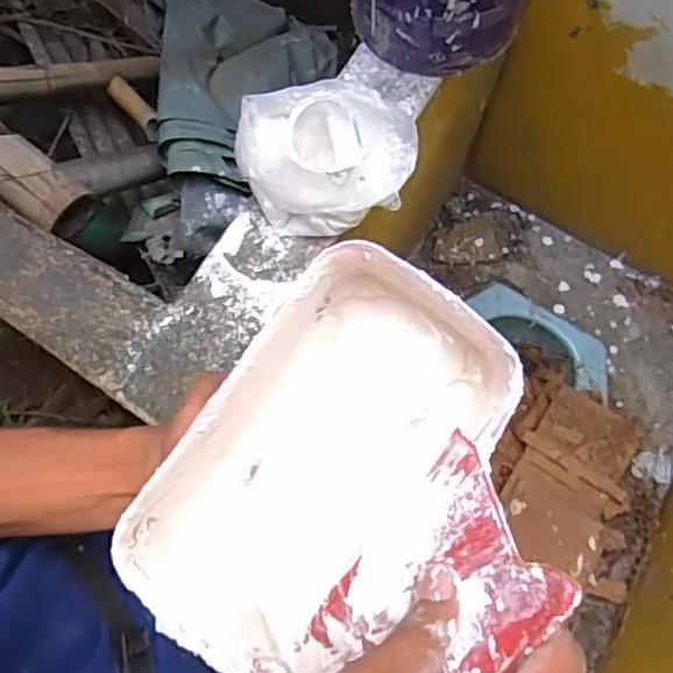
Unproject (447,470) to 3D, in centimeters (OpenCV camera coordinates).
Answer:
(4.8, 5.6, 30.6)

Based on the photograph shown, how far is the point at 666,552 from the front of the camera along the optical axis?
122.0cm

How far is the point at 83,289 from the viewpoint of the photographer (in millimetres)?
647

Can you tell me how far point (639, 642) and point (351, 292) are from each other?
1028 millimetres

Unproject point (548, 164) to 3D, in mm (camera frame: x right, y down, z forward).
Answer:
(410, -338, 1294)

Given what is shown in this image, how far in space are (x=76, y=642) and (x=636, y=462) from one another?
1136 millimetres

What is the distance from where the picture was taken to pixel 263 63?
41.31 inches

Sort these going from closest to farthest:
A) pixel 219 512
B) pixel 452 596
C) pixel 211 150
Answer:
1. pixel 452 596
2. pixel 219 512
3. pixel 211 150

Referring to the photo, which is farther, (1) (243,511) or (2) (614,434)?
(2) (614,434)

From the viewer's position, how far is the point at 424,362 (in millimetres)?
370

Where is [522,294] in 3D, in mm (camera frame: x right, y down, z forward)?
(371, -94, 1371)

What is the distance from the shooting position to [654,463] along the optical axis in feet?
4.278

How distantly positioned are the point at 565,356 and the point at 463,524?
113.4 centimetres

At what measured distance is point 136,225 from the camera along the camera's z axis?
3.375 feet

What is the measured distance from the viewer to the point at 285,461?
379mm

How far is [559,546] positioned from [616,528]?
111mm

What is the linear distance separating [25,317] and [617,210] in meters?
1.099

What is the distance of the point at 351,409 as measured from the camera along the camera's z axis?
378 mm

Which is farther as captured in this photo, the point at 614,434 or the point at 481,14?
the point at 614,434

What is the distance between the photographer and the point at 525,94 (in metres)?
1.175

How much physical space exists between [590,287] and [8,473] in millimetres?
1223

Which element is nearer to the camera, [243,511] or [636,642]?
[243,511]

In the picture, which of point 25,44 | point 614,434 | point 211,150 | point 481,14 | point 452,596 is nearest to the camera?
point 452,596
